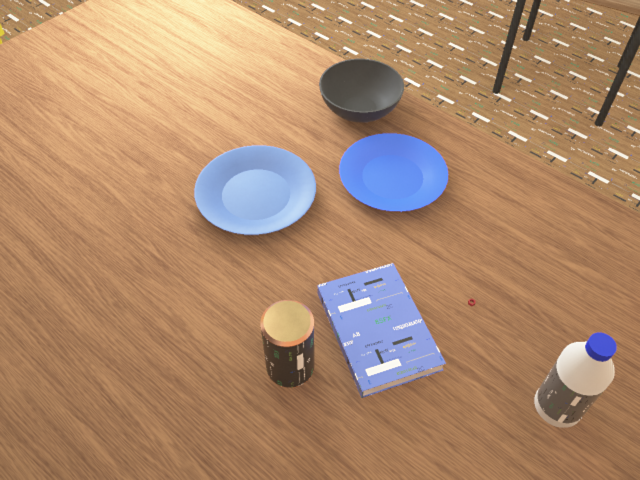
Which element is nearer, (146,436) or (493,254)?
(146,436)

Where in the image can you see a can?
(288, 342)

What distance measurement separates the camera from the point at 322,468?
2.557 ft

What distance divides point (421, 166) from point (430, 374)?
0.395m

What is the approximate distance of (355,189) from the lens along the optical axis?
1.051m

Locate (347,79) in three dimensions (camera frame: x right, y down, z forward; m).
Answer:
(0.053, -0.311, 1.218)

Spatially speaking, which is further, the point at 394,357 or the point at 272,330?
the point at 394,357

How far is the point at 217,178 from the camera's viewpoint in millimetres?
1071

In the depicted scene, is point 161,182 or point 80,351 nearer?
point 80,351

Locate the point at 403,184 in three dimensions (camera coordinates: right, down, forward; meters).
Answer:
(0.143, -0.095, 1.073)

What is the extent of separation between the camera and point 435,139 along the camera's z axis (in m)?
1.149

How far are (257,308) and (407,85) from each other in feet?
5.445

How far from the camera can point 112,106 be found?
1.202m

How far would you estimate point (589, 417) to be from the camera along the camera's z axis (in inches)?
32.35

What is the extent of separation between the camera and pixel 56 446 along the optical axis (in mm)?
795

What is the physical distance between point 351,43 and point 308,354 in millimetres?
1987

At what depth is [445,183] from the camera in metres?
1.054

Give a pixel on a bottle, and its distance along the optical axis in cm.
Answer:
(576,380), 72.6 cm

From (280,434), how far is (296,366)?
92 mm
